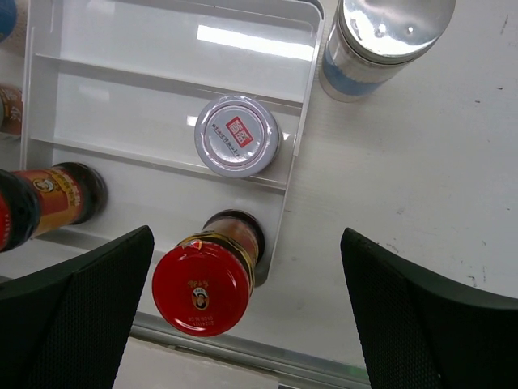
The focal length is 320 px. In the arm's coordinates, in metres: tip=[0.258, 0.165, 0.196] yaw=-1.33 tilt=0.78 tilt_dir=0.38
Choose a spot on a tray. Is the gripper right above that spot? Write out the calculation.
Tray: at (123, 73)
Spot straight below the gripper: (276, 194)
Error right in the image: about -0.161 m
Error up in the image: about 0.124 m
Image right, in the arm's axes = (cos(yaw), sin(yaw)) = (cos(-1.33), sin(-1.33)) = (0.238, -0.971)
Image up, in the arm's axes = (-sin(yaw), cos(yaw)) = (0.971, 0.238)
Move = error right * image right + error up * image up = -0.161 * (0.238, -0.971) + 0.124 * (0.971, 0.238) = (0.082, 0.186) m
New position = tip + move = (0.258, 0.165) + (0.082, 0.186) = (0.340, 0.351) m
Length of the move = sqrt(0.082^2 + 0.186^2) = 0.203 m
Lined up (within 0.02 m)? 0.203 >= 0.02, so no
